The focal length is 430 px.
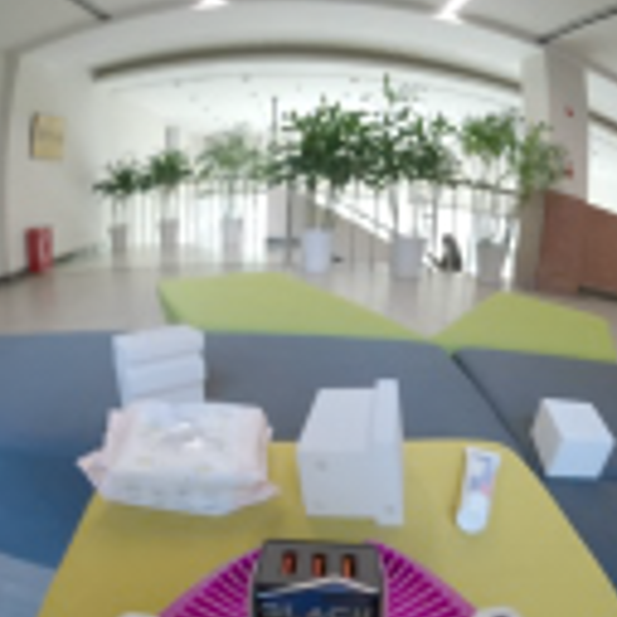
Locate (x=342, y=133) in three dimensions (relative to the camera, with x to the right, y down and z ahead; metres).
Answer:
(0.310, -1.649, 3.720)

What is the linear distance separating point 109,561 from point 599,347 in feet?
4.053

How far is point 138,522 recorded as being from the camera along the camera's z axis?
282mm

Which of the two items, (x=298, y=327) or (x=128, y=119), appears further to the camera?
(x=128, y=119)

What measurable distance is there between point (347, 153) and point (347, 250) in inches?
52.43

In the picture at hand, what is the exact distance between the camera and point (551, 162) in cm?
373.3

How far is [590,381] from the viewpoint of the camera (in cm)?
71.1

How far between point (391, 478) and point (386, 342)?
0.591m

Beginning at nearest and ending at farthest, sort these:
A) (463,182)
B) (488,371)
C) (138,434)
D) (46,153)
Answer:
(138,434) < (488,371) < (463,182) < (46,153)

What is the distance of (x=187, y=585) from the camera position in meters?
0.225

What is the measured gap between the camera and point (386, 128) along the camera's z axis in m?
3.783

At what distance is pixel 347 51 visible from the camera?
5.436m

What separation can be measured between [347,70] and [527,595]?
22.513 feet

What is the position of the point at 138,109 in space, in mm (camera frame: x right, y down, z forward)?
(-3083, -3867, 6837)

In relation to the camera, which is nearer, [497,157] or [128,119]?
[497,157]

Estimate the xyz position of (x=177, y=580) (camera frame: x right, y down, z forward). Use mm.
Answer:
(-88, 175, 228)

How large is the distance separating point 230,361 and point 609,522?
0.621 m

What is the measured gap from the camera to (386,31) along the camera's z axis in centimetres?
468.9

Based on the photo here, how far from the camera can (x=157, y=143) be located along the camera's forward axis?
25.306 ft

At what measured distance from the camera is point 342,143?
3737mm

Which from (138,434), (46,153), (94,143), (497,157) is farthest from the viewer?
(94,143)

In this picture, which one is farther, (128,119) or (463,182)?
(128,119)

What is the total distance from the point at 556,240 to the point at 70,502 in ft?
16.194
